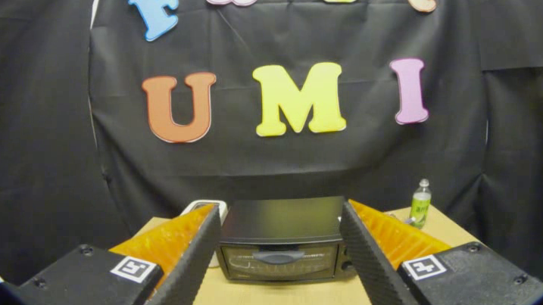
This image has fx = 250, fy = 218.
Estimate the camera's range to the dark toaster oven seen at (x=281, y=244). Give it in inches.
18.8 in from the camera.
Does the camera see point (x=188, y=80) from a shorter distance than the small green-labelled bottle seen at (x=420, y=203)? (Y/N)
N
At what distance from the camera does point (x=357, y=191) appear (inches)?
The depth is 38.0 in.
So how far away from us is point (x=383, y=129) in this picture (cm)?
Looks like 91.4 cm.
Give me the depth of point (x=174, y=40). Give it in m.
Point (x=174, y=40) sits about 0.900 m away.
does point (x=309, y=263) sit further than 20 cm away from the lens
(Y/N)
Y
